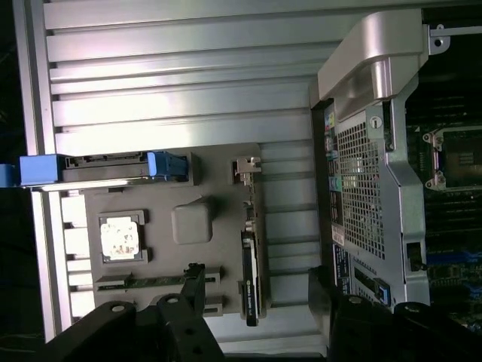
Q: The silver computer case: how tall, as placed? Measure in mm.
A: 168 mm.
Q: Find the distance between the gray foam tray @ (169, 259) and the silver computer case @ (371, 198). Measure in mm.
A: 245 mm.
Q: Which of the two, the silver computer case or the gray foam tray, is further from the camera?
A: The gray foam tray.
